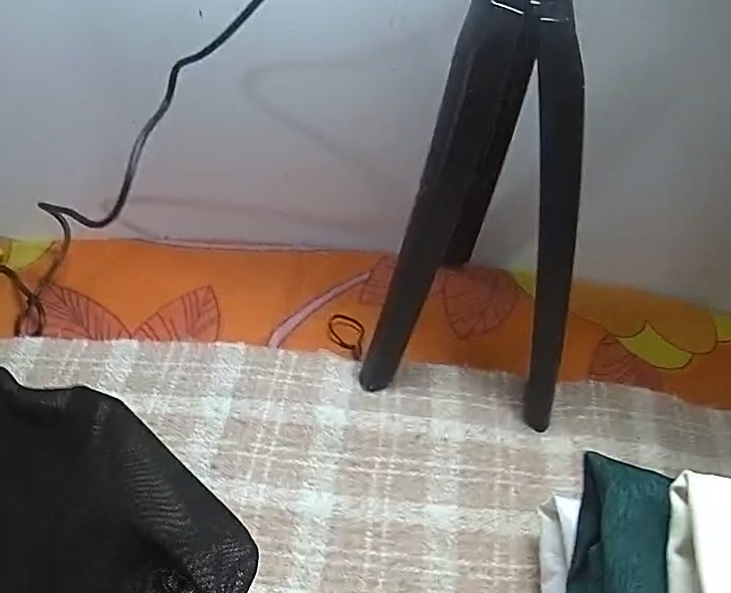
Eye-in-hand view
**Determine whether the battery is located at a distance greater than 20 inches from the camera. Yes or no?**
not found

**distance camera the plaid blanket at (402, 537)
Report lengths in inches. Just the number.**
8

**Camera distance of the orange sheet at (204, 298), in inches? Just the number.**
11

